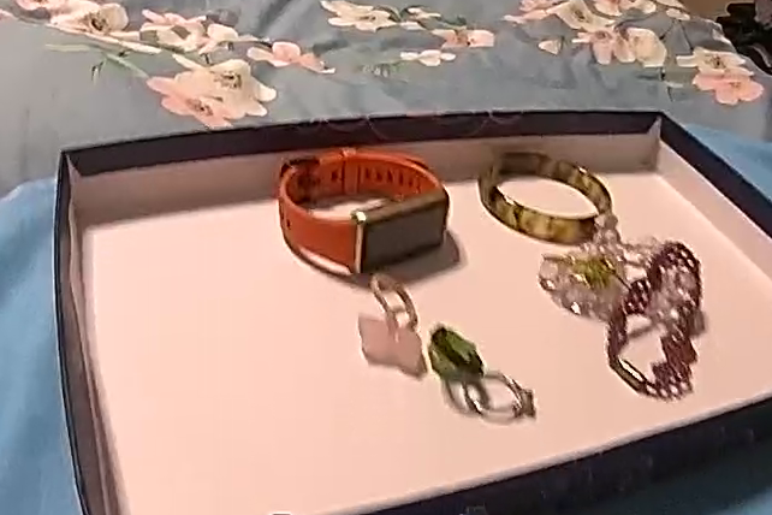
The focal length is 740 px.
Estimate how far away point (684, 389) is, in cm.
24.9
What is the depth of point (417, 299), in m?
0.266
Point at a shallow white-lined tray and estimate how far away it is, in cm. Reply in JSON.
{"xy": [231, 403], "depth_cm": 22.1}
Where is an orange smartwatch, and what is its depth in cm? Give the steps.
Location: (364, 241)
Opposite edges: (279, 212), (447, 212)
Size in pixels = 447 - 279 = 168 px
Actual size ≈ 6.3 cm
Depth = focal length * actual size / size in pixels = 740 * 6.3 / 168 = 27.8 cm
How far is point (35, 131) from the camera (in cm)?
43.4
